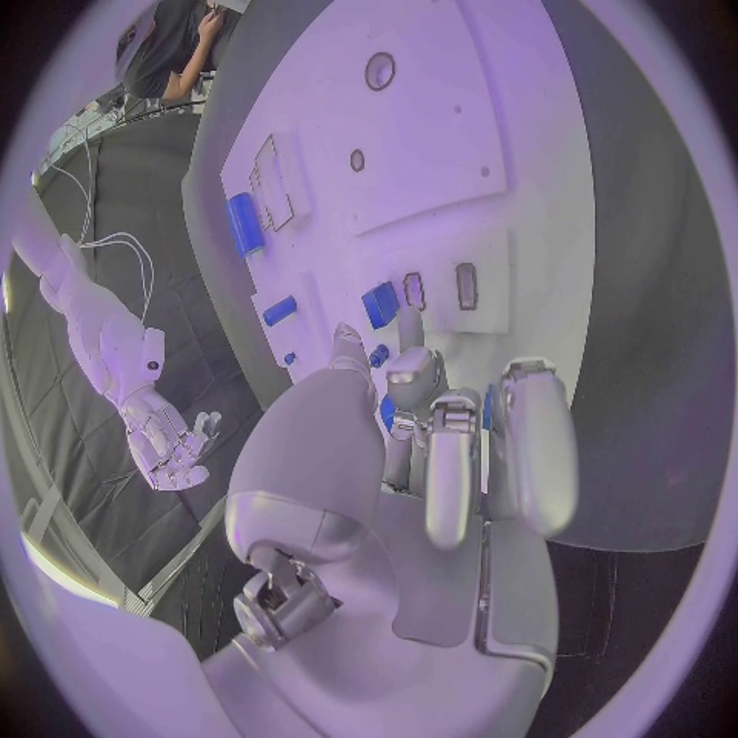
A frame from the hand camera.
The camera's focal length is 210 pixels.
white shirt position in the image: not in this picture
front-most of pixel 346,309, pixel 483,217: pixel 483,217
